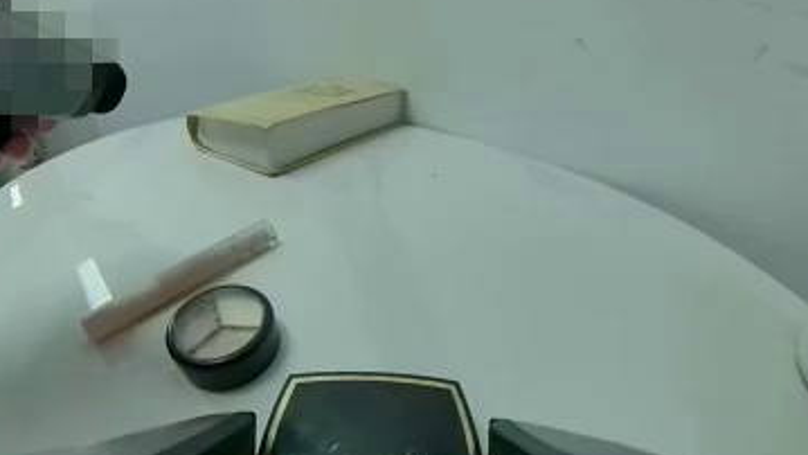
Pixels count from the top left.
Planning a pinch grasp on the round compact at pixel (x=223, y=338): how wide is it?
1.8 inches
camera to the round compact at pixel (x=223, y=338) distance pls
5.5 inches
